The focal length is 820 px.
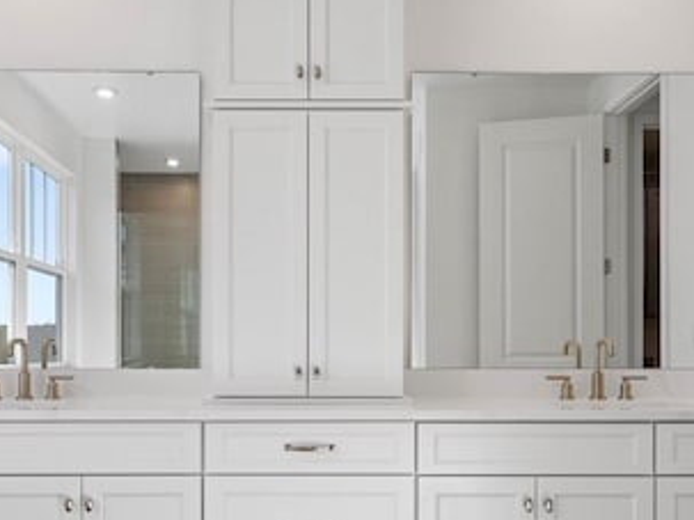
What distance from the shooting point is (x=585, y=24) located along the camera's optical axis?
2935mm

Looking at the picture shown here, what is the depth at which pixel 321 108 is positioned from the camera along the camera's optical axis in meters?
2.51

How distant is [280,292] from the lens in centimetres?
244

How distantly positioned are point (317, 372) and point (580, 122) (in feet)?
4.13

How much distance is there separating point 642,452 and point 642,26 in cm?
152

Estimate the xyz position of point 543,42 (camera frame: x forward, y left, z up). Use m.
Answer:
(2.92, -0.67, 0.73)

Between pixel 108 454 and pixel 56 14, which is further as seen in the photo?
pixel 56 14

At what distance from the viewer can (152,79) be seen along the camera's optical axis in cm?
283

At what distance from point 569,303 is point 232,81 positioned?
1309mm

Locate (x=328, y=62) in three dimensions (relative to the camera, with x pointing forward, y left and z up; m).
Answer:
(2.51, 0.06, 0.58)

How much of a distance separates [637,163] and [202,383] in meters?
1.64

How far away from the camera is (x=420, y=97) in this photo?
113 inches

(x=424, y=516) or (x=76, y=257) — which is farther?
(x=76, y=257)

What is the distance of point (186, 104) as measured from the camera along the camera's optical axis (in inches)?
112

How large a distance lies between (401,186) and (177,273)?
33.0 inches

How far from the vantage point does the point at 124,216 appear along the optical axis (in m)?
2.77

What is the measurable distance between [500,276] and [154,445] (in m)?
1.29

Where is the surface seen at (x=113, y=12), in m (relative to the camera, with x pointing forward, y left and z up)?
(2.86, 0.80, 0.83)

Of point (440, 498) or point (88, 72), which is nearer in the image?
point (440, 498)

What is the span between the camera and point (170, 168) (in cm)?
282

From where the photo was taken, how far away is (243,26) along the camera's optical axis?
2510 mm
